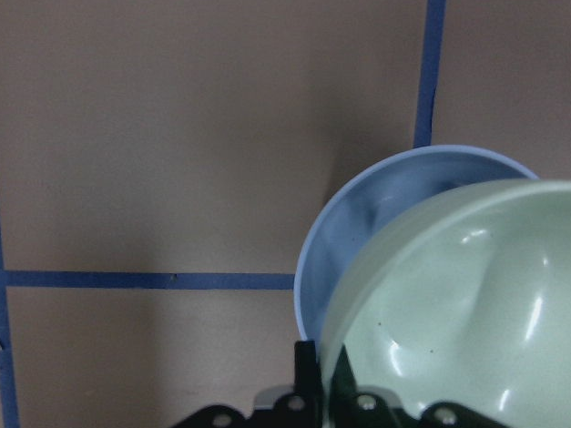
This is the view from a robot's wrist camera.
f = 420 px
Has point column 126, row 205 got more than 30 centimeters of space between it and the camera? (Y/N) Answer: N.
Point column 30, row 246 closer than 10 centimeters to the lens? (Y/N) Answer: N.
In this picture, how far from the camera is point column 161, row 412? In centimetres, please. Answer: From where the picture was taken, point column 161, row 412 is about 26.9 centimeters away.
I need to know: is point column 390, row 103 over 60 centimeters from the camera? (Y/N) Answer: N.
Checking: how far is point column 30, row 246 from point column 163, row 341? In centimetres, please. Answer: The real-world distance between point column 30, row 246 and point column 163, row 341 is approximately 9.5 centimeters.
